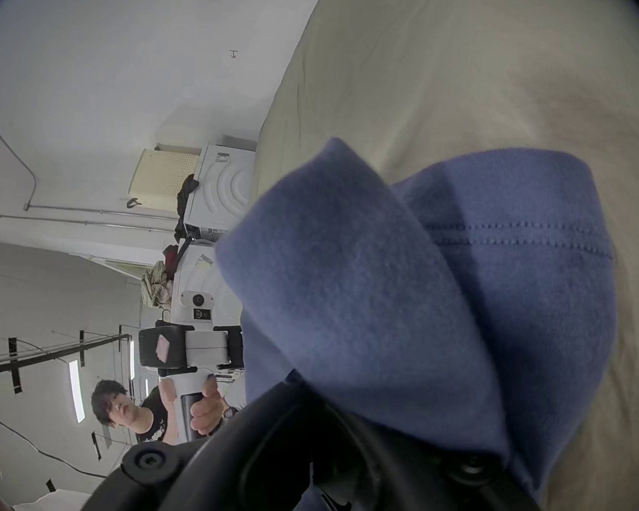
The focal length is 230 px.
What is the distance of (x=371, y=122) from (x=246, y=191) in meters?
1.265

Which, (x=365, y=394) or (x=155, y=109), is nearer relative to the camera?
(x=365, y=394)

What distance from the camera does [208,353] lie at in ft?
0.685

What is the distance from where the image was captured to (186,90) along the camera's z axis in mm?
945

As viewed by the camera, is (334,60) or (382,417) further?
(334,60)

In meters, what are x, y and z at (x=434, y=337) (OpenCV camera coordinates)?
(0.033, 0.023, 0.059)

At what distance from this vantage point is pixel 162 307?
1.002 metres

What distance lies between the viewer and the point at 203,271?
1.080m

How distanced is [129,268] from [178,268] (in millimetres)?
2835

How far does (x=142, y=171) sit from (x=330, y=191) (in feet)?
5.757

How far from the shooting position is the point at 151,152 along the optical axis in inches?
50.21

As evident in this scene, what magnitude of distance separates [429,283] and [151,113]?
1.718 meters

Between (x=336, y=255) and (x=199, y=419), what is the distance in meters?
0.292

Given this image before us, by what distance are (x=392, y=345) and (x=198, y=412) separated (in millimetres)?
281

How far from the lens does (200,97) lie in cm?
101.2

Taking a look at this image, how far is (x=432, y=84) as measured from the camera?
0.257ft

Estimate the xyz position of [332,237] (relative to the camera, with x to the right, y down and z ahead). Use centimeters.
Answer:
(0.4, -0.6, 7.1)

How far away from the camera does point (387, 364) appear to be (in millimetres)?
62

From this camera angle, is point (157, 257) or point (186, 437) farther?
point (157, 257)

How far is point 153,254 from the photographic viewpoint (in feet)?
5.900

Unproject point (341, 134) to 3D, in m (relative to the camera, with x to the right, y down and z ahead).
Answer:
(0.017, -0.093, 0.165)

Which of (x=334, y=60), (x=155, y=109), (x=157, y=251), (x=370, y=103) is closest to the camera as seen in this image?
(x=370, y=103)

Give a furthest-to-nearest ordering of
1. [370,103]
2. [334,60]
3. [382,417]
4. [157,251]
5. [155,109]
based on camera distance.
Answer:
[157,251] → [155,109] → [334,60] → [370,103] → [382,417]
